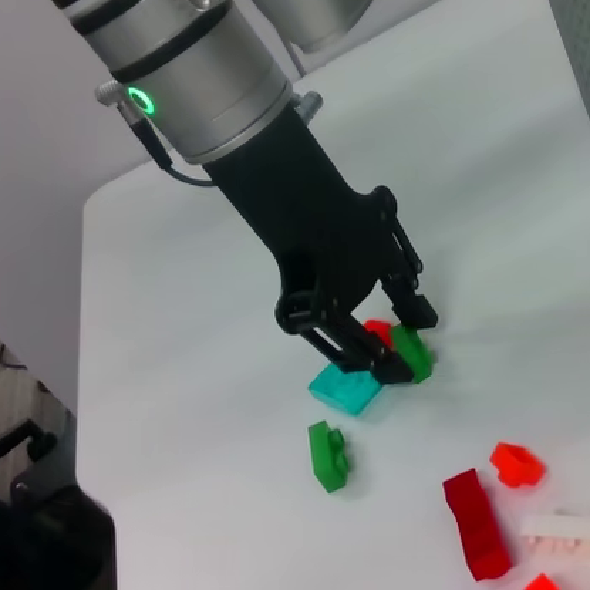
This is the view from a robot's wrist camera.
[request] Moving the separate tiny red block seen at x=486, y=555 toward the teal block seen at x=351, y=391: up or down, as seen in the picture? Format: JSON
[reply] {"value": "up"}
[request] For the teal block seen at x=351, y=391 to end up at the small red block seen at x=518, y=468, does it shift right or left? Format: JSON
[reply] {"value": "right"}
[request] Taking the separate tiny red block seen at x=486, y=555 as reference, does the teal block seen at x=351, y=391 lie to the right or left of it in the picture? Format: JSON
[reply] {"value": "left"}
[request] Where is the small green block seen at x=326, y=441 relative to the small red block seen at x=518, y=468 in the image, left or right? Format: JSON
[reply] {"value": "left"}
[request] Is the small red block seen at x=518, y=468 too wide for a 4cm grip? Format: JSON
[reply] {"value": false}
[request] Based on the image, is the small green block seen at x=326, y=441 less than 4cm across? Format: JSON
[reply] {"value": true}
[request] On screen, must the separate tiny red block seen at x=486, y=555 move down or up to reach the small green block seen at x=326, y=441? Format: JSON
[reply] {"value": "up"}
